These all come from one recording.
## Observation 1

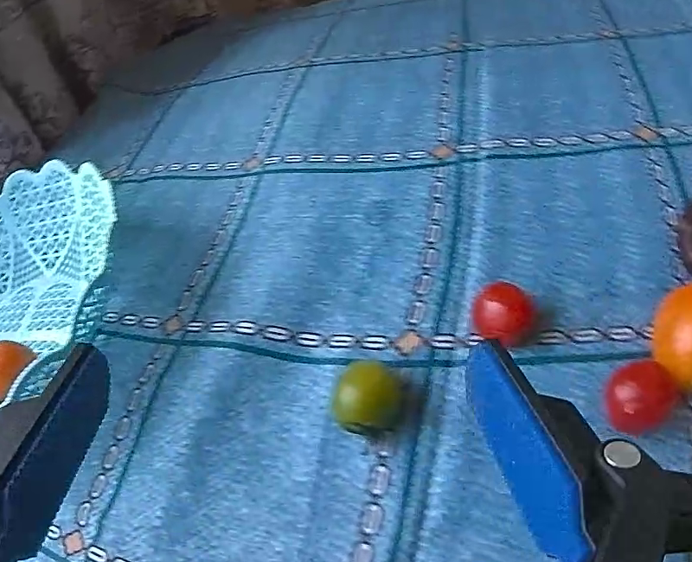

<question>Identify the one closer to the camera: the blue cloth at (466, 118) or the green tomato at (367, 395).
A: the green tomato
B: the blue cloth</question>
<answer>A</answer>
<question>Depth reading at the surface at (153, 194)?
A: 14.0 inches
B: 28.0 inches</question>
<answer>A</answer>
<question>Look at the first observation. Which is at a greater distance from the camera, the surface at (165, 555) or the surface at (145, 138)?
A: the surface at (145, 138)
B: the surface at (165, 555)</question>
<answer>A</answer>
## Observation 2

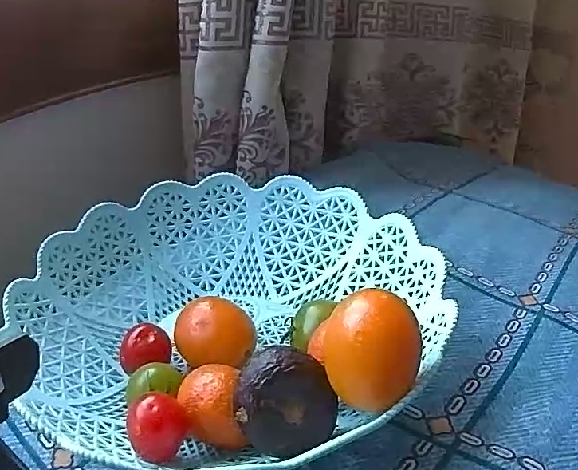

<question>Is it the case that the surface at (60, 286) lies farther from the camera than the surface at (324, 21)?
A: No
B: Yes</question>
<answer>A</answer>
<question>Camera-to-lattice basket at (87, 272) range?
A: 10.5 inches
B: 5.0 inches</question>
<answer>A</answer>
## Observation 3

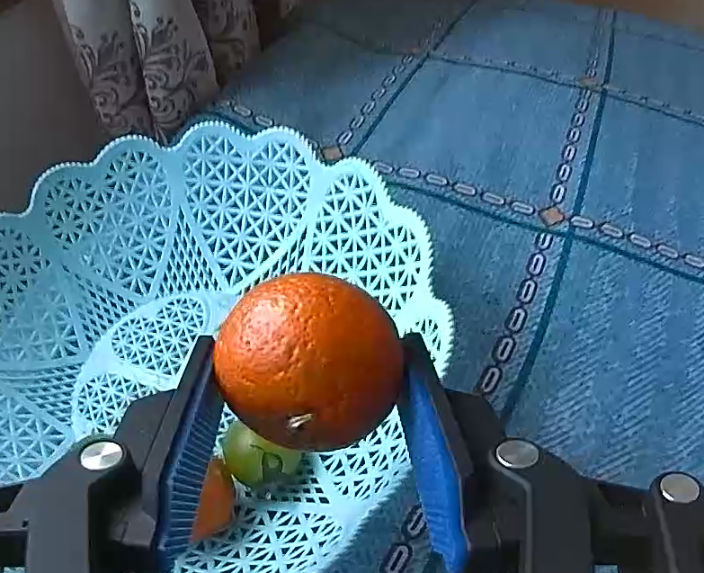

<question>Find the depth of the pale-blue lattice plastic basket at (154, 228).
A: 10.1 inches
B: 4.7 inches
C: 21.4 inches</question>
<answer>A</answer>
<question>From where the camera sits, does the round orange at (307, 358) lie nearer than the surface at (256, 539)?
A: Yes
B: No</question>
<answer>A</answer>
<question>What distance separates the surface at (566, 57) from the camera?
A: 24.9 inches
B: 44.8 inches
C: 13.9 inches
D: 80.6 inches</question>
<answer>C</answer>
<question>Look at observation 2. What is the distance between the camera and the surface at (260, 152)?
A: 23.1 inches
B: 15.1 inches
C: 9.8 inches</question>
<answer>B</answer>
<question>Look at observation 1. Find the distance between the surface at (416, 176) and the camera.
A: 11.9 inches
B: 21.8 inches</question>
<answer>A</answer>
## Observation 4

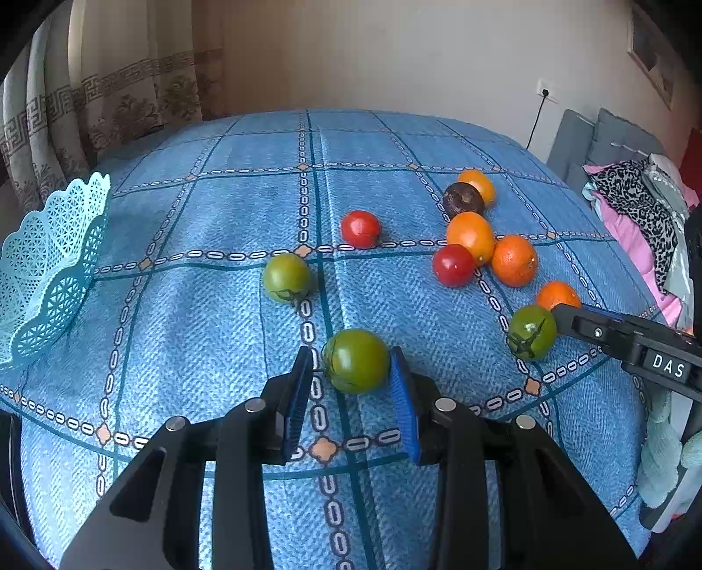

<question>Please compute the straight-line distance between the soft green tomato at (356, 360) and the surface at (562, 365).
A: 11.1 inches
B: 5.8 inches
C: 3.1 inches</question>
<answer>B</answer>
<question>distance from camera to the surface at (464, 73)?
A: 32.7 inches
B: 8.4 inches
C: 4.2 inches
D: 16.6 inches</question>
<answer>A</answer>
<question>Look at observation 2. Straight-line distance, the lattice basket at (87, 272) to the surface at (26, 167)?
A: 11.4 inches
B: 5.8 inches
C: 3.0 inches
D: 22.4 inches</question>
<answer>B</answer>
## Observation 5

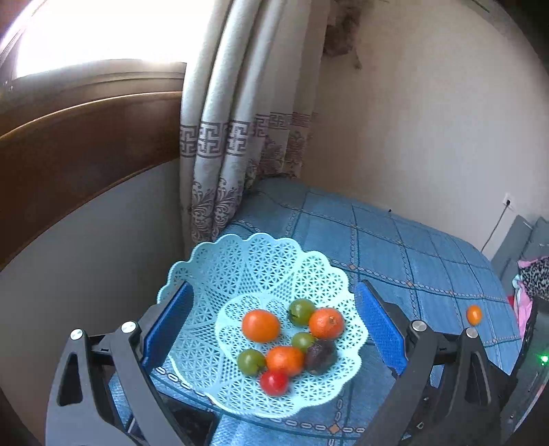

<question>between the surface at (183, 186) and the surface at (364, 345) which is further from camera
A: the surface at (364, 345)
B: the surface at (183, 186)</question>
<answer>B</answer>
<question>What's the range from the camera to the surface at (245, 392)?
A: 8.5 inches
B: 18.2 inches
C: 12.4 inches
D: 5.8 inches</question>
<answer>D</answer>
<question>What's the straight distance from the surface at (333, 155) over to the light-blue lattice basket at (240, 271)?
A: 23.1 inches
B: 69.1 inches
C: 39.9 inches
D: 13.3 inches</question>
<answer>C</answer>
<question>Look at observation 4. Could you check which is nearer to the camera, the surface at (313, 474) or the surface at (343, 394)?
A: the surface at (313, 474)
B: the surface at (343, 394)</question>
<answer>A</answer>
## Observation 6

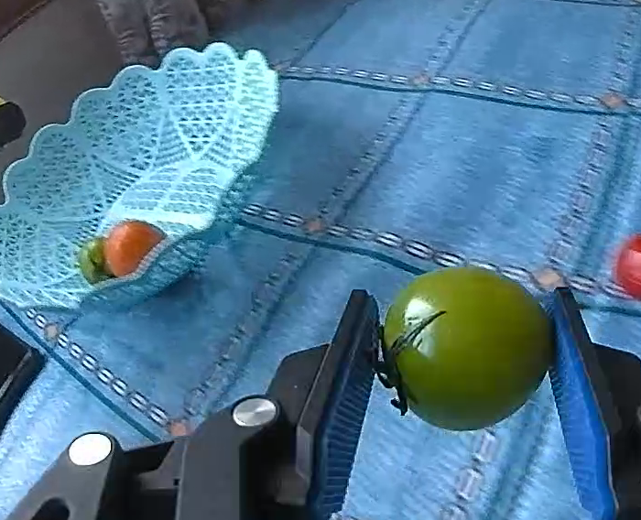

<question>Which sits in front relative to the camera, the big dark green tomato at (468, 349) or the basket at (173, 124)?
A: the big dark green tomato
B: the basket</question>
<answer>A</answer>
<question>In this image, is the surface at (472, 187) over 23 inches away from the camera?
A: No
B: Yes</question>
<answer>A</answer>
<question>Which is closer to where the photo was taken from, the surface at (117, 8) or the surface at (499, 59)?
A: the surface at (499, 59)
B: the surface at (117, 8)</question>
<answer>A</answer>
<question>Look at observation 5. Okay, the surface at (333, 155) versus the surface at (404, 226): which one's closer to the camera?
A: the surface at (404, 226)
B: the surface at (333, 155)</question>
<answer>A</answer>
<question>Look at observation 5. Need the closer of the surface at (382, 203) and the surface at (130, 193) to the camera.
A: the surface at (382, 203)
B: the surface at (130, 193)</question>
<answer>B</answer>
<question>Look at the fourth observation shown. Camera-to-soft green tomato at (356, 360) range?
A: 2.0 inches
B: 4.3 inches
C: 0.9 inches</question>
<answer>B</answer>
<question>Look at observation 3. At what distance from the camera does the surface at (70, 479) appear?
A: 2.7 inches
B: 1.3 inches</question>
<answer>A</answer>
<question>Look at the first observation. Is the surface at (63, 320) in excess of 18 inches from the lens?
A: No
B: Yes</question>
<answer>A</answer>
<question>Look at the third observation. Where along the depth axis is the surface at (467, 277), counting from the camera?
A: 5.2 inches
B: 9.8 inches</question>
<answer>B</answer>
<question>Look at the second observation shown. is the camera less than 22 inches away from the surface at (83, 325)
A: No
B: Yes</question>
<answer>B</answer>
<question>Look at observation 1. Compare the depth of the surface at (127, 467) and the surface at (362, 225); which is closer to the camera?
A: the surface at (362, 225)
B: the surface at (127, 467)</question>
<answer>B</answer>
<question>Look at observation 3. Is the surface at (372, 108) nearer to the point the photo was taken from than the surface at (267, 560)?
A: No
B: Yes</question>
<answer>A</answer>
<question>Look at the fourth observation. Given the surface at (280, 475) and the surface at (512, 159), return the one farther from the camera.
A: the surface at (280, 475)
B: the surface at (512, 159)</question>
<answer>B</answer>
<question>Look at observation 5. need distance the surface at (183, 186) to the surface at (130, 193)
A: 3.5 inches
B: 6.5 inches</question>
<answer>A</answer>
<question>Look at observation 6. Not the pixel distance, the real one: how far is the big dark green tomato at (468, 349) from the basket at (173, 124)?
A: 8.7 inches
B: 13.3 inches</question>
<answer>B</answer>
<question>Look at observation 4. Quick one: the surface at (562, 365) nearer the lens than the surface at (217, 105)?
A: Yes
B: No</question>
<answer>A</answer>
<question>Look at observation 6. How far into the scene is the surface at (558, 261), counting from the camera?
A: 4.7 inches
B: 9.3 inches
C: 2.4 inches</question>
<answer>B</answer>
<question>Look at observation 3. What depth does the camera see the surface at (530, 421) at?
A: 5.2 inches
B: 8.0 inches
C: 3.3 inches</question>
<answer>B</answer>
